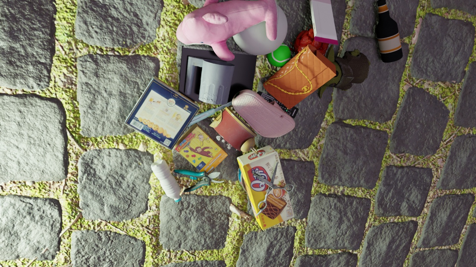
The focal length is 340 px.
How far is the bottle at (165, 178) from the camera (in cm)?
97.7
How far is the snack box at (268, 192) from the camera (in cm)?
100.4
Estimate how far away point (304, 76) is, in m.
0.904
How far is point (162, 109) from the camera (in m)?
0.889
